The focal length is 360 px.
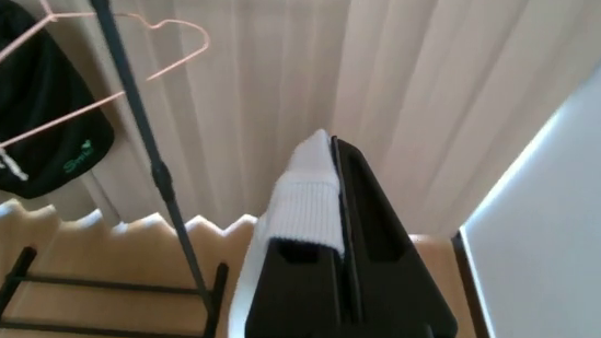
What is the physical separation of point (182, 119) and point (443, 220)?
1.042m

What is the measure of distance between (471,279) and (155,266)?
47.42 inches

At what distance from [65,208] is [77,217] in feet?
0.238

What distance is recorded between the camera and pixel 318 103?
3.336 feet

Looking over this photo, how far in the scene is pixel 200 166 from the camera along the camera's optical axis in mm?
1231

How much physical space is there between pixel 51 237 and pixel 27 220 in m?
0.149

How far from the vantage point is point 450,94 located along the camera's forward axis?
0.957 metres

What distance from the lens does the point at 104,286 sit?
1.300 meters

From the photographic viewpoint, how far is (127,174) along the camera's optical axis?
4.100 feet

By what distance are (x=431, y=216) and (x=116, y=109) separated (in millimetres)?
1160

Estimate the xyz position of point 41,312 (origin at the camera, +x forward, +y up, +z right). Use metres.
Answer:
(1.232, -0.505, -0.912)

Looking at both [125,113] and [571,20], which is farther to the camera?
[125,113]

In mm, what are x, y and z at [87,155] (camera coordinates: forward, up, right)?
(878, 33, -534)

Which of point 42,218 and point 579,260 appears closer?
point 579,260

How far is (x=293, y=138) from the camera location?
1.118 m

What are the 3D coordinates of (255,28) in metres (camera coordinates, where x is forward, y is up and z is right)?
(0.858, 0.341, -0.110)

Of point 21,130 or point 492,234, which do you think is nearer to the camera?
point 21,130

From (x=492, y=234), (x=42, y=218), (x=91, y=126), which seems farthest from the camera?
(x=42, y=218)

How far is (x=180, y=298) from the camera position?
1.302 meters

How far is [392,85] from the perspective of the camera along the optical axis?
0.954m

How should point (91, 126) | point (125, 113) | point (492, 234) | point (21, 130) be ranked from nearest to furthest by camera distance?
point (21, 130)
point (91, 126)
point (125, 113)
point (492, 234)

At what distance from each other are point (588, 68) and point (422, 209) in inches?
27.05

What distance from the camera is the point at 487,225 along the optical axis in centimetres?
125.7
